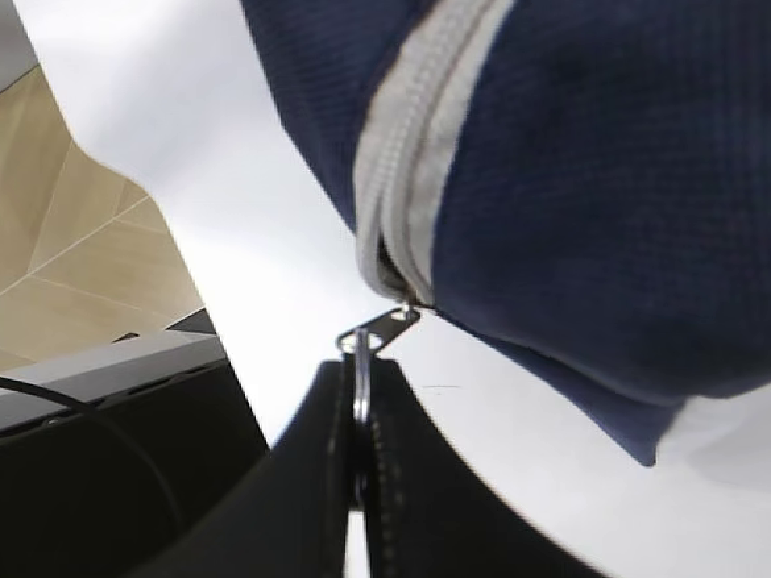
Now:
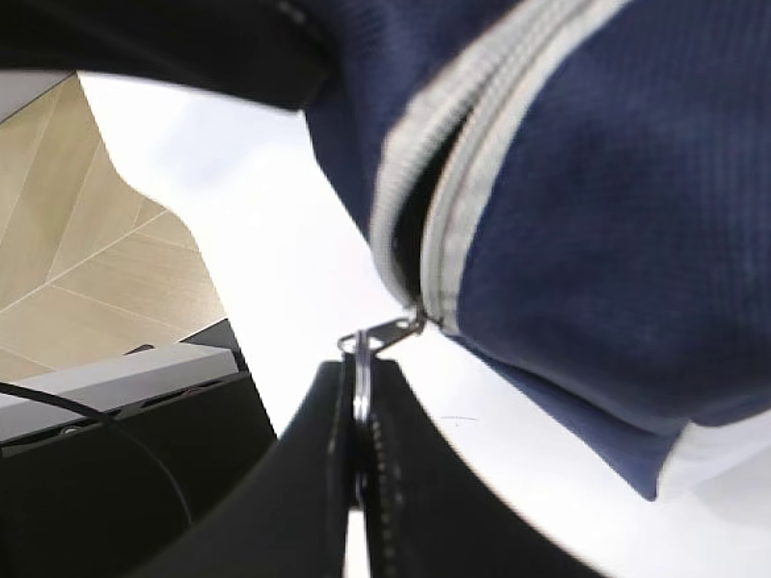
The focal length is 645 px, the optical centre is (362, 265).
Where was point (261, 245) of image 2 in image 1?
[231, 217]
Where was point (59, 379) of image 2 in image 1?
[41, 371]
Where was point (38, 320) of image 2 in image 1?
[21, 313]
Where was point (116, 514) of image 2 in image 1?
[102, 504]
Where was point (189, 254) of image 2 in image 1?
[171, 241]
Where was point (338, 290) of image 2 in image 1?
[313, 261]
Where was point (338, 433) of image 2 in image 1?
on the gripper
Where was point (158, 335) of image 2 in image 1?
[143, 322]
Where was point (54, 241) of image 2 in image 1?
[33, 232]
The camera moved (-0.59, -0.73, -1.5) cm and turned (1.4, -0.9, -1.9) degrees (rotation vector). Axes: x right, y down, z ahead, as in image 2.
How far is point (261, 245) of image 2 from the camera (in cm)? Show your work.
In image 1: (231, 217)
Lens distortion: small
Without the rotation = (231, 217) rotated by (-1.4, 0.9, 1.9) degrees = (243, 229)
Shift in x = 243 − 261 = -18 px
Pixels from centre = 243 − 362 = -119 px
Depth = (focal length × move right − pixels from centre × move ahead) / shift = (645 × (-0.59) − (-119) × (-1.5)) / (-18) = (-380.55 − 178.5) / (-18) = -559.05 / (-18) = 31.1 cm
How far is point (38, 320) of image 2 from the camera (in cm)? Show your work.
In image 1: (21, 313)
Lens distortion: small
Without the rotation = (21, 313) rotated by (-1.4, 0.9, 1.9) degrees = (32, 317)
Shift in x = 32 − 38 = -6 px, too small to triangulate
Depth by eye ≈ 128.5 cm
